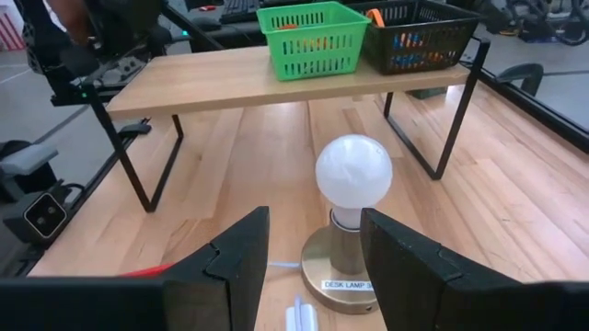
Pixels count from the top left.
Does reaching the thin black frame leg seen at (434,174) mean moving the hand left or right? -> right
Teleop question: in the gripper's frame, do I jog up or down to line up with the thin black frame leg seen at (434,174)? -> down
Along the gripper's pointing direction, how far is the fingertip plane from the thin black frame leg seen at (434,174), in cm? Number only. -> 27.9
